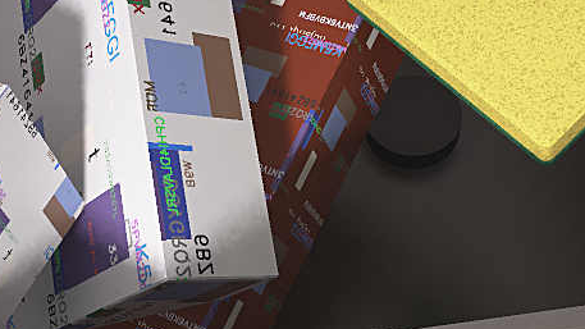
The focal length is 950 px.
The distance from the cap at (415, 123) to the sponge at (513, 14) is 18.3 centimeters.
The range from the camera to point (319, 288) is 51.2 centimeters.
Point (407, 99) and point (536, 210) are 9.7 centimeters apart.
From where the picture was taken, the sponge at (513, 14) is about 36.7 centimeters away.
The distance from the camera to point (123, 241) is 34.5 centimeters.
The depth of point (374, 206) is 53.7 centimeters.
